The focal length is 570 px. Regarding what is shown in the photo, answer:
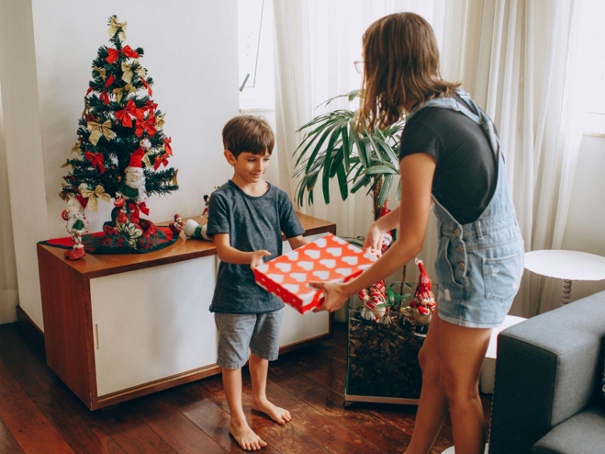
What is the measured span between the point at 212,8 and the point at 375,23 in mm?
1449

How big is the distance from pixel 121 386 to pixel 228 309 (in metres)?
0.56

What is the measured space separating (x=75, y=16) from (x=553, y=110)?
6.06ft

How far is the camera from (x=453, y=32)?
88.8 inches

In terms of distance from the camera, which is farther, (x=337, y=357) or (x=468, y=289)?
(x=337, y=357)

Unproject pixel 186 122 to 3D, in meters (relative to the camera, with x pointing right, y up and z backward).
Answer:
(-0.52, 0.47, -2.55)

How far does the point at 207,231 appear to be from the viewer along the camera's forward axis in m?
1.80

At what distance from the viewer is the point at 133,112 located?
2.03 meters

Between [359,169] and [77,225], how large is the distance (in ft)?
3.42

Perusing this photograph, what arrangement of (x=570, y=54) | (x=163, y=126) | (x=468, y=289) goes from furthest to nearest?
1. (x=163, y=126)
2. (x=570, y=54)
3. (x=468, y=289)

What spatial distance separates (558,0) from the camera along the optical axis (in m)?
2.04

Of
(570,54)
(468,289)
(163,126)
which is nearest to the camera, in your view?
(468,289)

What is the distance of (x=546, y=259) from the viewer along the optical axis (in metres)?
2.03

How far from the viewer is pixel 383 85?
4.36 feet

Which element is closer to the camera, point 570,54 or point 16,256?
point 570,54

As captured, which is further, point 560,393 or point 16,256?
point 16,256

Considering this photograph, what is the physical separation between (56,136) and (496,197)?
1693mm

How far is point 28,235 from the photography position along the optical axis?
249 cm

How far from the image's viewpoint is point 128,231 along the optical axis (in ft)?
6.97

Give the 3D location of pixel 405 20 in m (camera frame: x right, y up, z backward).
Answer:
(0.23, 0.46, -1.27)

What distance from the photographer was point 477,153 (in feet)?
4.18

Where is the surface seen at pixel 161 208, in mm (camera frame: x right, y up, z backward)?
(-632, 84, -2548)

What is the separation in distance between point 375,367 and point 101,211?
1268 millimetres
